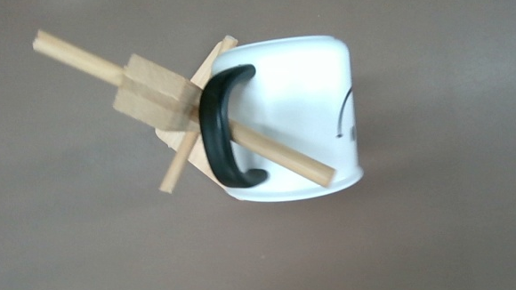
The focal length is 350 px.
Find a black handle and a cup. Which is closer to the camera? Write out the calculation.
Black handle: pixel (214, 124), depth ≈ 16.0 cm
Cup: pixel (286, 88), depth ≈ 18.4 cm
Compare the depths: 16.0 < 18.4
Answer: black handle
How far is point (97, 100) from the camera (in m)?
0.47
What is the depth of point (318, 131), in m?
0.19
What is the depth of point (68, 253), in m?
0.51
